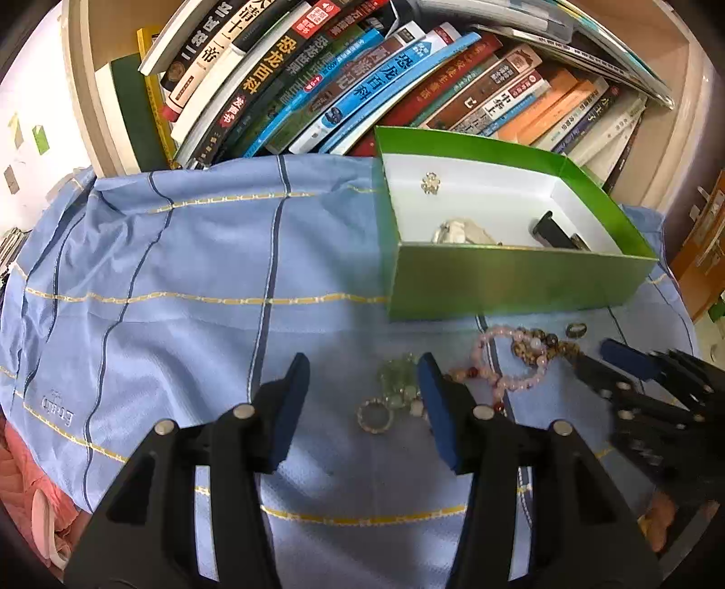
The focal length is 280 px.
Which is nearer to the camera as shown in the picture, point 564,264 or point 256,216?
point 564,264

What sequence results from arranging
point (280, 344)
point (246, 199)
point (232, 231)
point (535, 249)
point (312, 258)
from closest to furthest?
point (535, 249)
point (280, 344)
point (312, 258)
point (232, 231)
point (246, 199)

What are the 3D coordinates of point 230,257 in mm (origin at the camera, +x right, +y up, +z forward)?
(-124, 29, 240)

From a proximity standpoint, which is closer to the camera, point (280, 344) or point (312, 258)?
point (280, 344)

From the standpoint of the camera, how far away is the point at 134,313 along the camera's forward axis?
0.640ft

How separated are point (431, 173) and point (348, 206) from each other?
0.357ft

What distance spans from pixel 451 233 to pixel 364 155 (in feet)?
0.56

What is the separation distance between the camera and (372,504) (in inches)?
4.77

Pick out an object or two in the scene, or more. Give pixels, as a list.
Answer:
- small chain ring (374, 416)

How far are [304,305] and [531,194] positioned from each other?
0.34m

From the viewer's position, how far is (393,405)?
160 millimetres

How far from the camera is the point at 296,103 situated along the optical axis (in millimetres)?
238

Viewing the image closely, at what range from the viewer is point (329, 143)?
306 mm

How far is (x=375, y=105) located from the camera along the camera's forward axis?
0.26 metres

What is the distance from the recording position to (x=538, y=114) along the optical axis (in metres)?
0.25

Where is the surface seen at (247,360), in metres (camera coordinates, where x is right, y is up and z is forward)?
(-0.078, -0.049, 0.173)

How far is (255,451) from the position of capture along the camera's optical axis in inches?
2.47

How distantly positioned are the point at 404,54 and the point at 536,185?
0.806 feet
